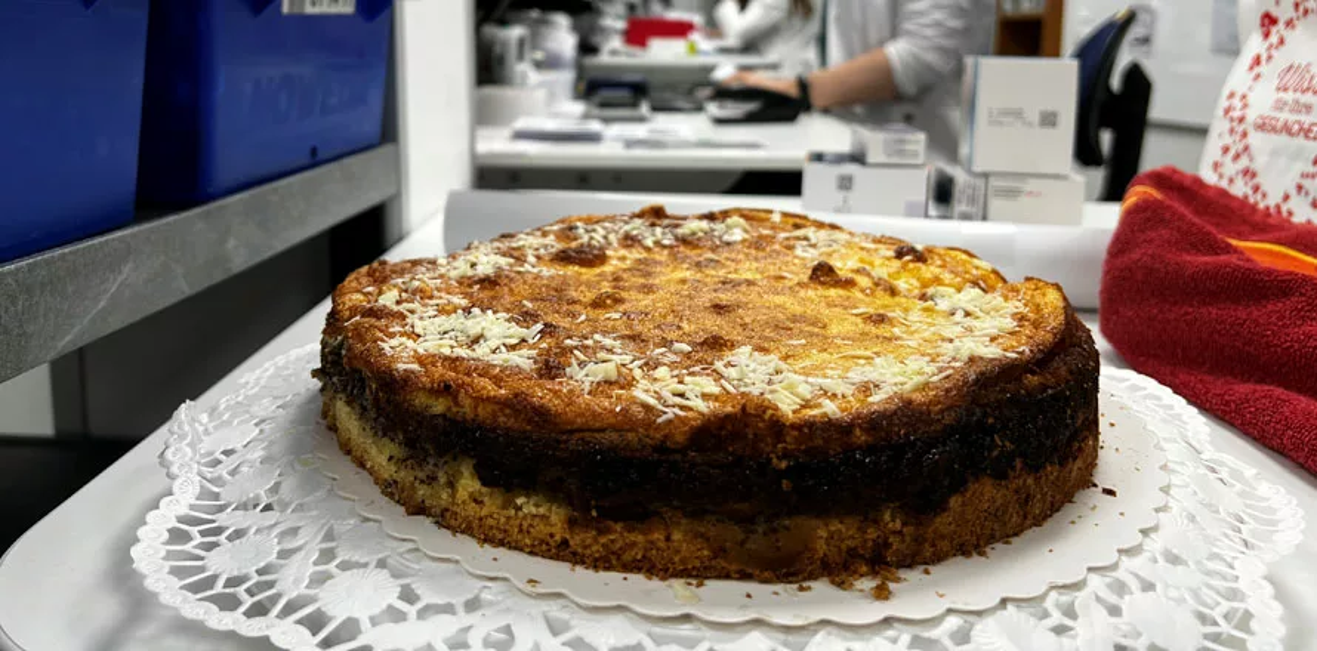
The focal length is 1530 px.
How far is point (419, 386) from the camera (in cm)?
54.7
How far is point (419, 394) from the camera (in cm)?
54.8
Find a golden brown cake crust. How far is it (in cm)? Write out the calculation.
Pixel: (713, 397)
Endpoints: (317, 373), (1092, 415)
Apparent span = sqrt((1092 - 317)**2 + (415 - 373)**2) = 776 px
True span ~ 28.0 cm
Distance = focal length * true span / apparent span = 1530 * 28.0 / 776 = 55.2 cm
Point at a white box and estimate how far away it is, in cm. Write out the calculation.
Pixel: (864, 188)
Endpoints: (802, 185), (927, 191)
Apparent span = sqrt((927 - 802)**2 + (191 - 185)**2) = 125 px
True span ~ 7.8 cm
Distance = focal length * true span / apparent span = 1530 * 7.8 / 125 = 95.5 cm
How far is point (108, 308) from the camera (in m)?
0.606
